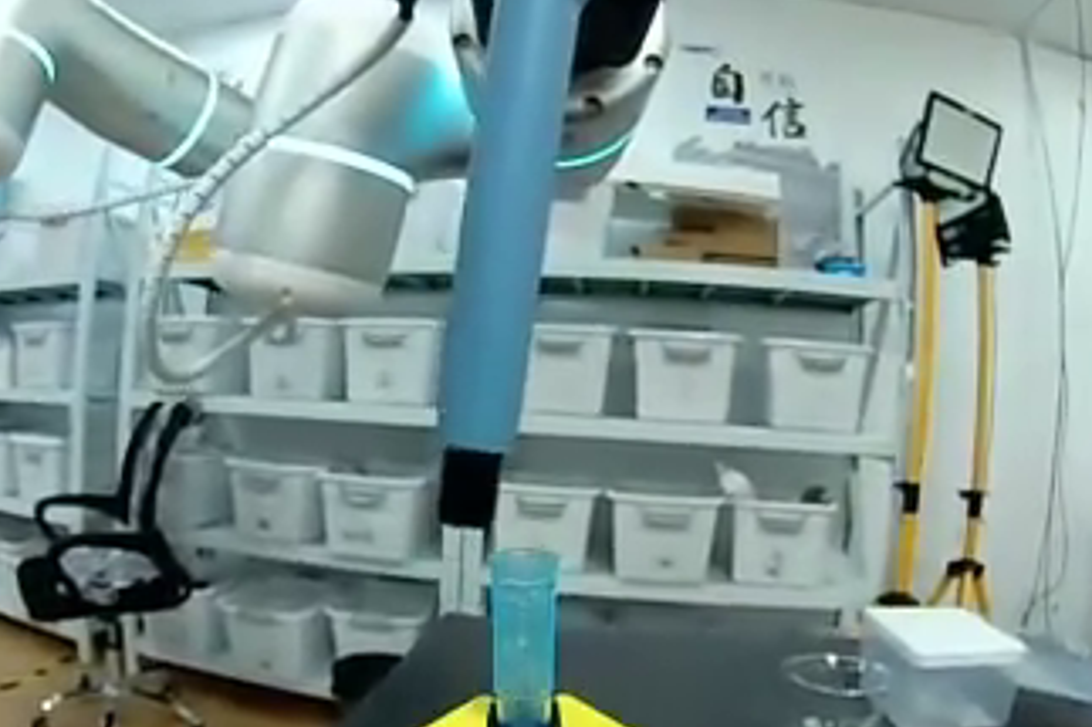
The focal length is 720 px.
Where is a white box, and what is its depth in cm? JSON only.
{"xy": [684, 366], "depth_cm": 179.6}
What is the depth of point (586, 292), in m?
2.18
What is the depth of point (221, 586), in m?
2.14
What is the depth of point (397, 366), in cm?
192.5
